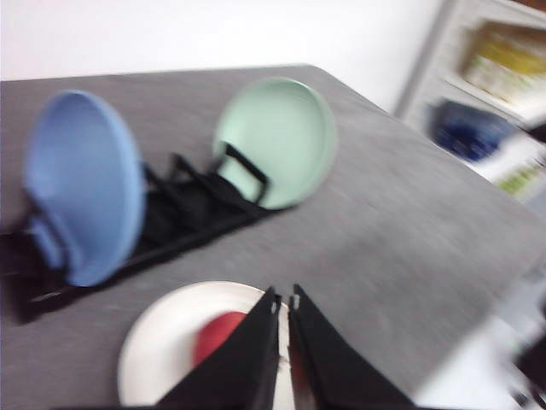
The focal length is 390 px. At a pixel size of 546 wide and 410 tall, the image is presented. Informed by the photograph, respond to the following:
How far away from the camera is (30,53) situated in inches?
27.09

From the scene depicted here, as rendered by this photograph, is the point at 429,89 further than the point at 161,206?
Yes

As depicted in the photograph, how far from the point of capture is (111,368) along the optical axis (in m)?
0.381

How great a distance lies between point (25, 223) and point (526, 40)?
166.4 cm

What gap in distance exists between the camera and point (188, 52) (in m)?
0.912

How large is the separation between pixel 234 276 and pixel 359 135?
0.543 m

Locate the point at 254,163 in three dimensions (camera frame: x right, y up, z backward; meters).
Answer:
(-0.048, 0.066, -0.627)

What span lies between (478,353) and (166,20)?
833 mm

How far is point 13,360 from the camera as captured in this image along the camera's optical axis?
0.361 metres

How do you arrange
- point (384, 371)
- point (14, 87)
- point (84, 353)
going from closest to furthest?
point (84, 353) < point (384, 371) < point (14, 87)

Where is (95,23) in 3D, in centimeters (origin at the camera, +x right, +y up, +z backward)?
(-35.4, 33.9, -73.0)

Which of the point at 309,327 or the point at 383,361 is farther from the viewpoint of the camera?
the point at 383,361

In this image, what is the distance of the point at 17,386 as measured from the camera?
34.6cm

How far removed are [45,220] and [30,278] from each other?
6.0 centimetres

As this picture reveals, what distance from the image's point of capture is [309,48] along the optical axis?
117.1 cm

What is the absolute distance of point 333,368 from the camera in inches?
3.08

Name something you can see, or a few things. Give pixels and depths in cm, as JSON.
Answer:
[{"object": "shelf", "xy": [488, 96], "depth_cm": 155.5}]

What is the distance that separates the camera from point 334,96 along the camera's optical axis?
105.5cm
